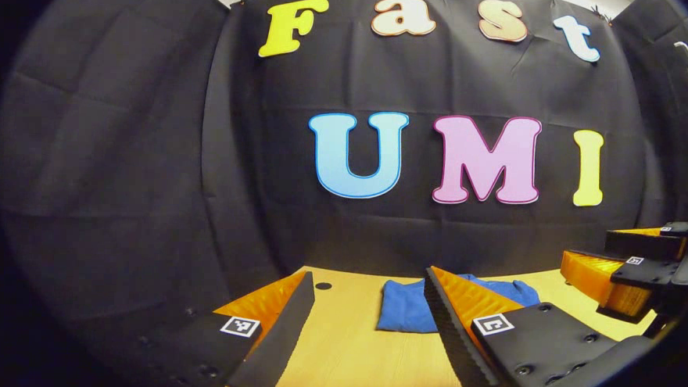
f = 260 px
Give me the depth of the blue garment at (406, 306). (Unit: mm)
584 millimetres
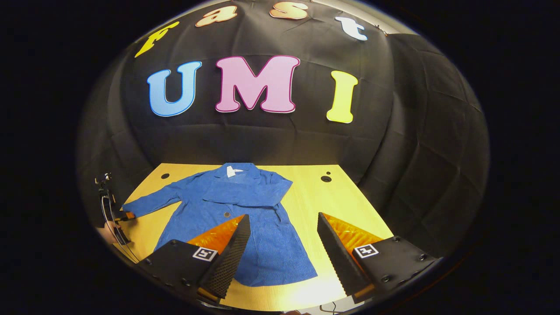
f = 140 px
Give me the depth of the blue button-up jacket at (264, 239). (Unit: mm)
334 millimetres
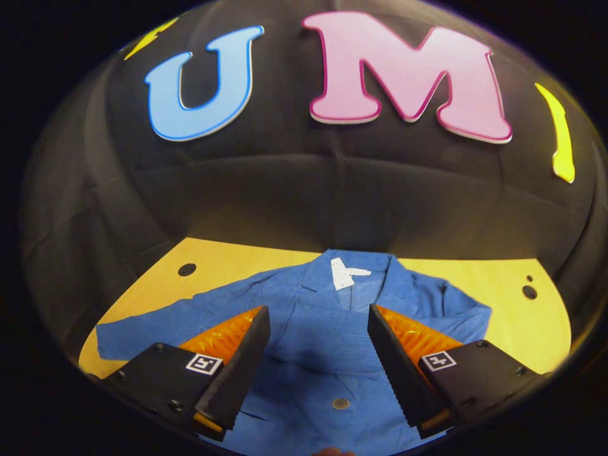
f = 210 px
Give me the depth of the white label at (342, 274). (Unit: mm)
387 millimetres
